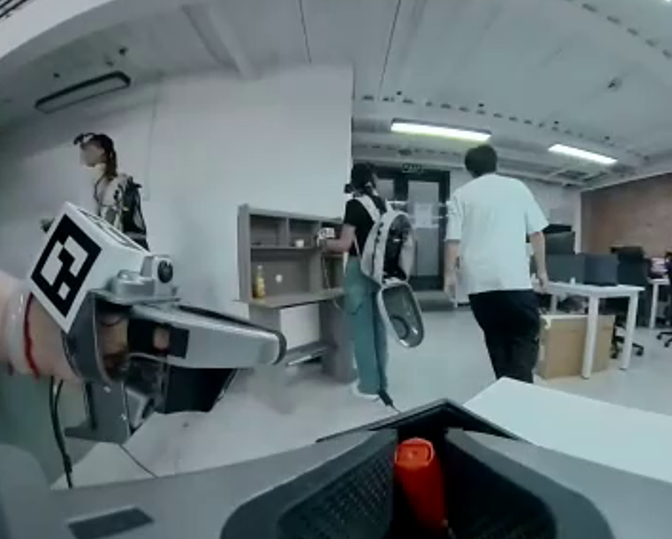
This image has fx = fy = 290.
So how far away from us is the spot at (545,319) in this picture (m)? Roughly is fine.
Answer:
1.7
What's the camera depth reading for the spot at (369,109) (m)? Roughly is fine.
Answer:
3.3
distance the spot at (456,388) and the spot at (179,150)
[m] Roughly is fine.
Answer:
3.2
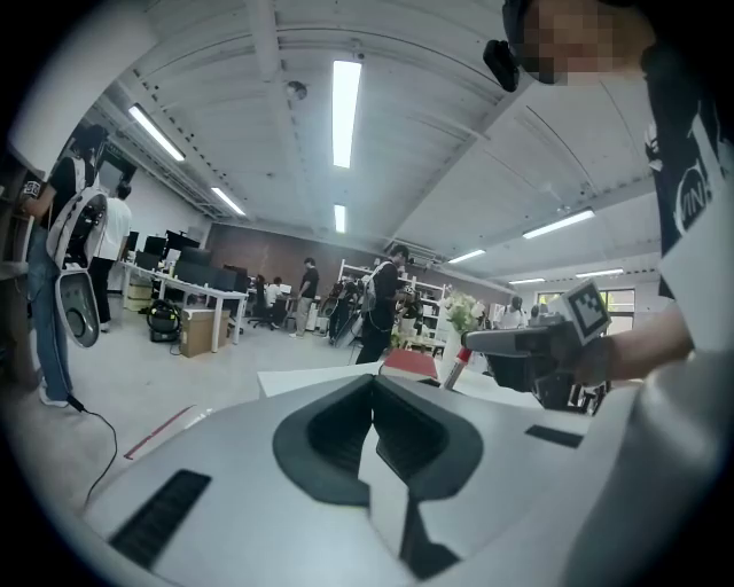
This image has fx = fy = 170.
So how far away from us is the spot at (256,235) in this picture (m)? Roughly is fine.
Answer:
4.2
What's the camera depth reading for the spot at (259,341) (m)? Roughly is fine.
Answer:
2.6
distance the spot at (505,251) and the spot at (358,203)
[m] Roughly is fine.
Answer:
3.7
